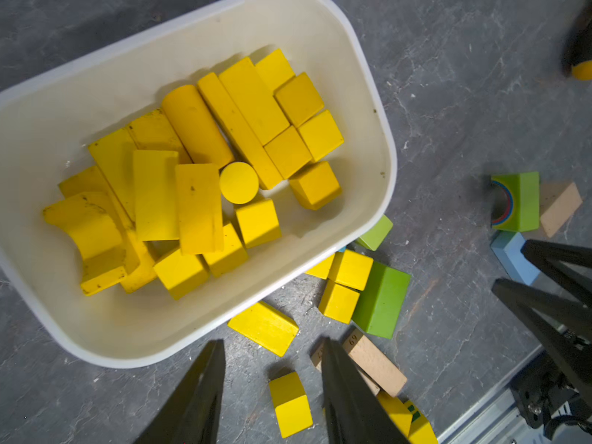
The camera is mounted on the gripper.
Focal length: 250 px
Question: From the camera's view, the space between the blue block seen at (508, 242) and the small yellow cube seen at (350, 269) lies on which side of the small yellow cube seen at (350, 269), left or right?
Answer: Right.

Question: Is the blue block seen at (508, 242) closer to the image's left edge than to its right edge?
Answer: No.

